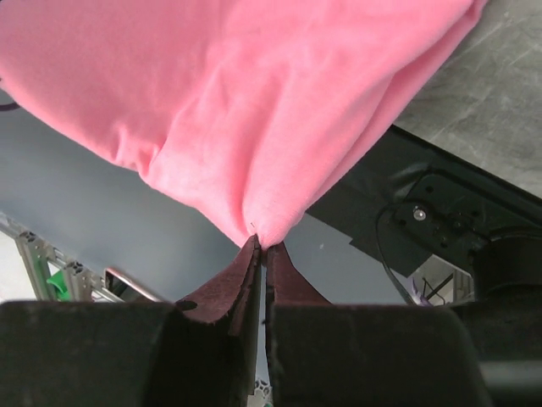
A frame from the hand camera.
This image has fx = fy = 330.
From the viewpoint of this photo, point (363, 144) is 0.166 metres away.
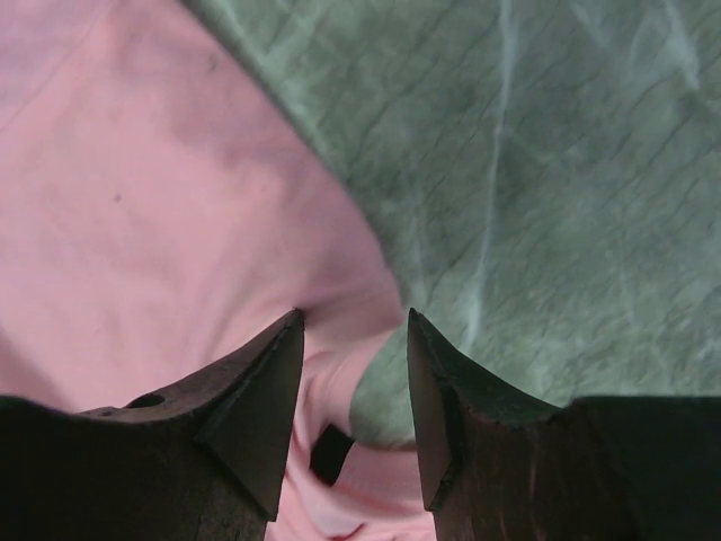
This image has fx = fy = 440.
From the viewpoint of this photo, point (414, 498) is 0.205 metres away.
